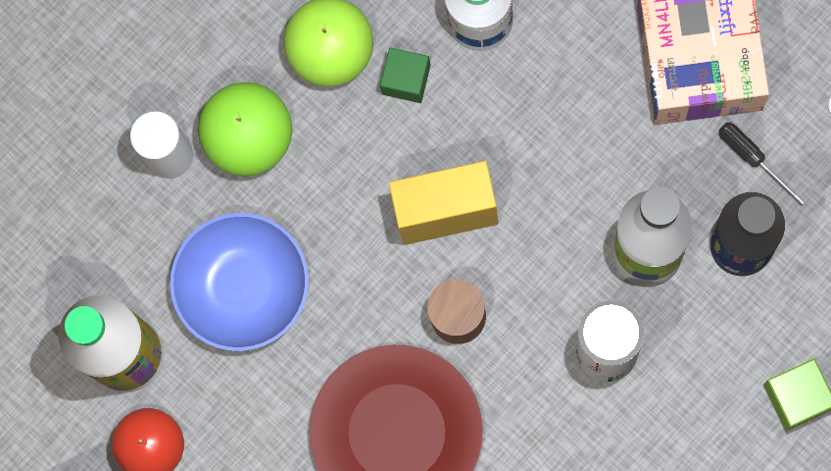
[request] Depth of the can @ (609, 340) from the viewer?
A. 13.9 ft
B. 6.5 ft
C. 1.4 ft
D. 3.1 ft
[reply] B. 6.5 ft
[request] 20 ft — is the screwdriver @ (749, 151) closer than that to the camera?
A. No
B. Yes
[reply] B. Yes
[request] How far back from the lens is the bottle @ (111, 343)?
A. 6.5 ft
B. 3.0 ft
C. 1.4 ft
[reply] A. 6.5 ft
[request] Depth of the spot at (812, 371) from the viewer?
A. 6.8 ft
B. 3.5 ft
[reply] A. 6.8 ft
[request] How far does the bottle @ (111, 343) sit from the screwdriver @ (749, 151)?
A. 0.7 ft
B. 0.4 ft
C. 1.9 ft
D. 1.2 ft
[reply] C. 1.9 ft
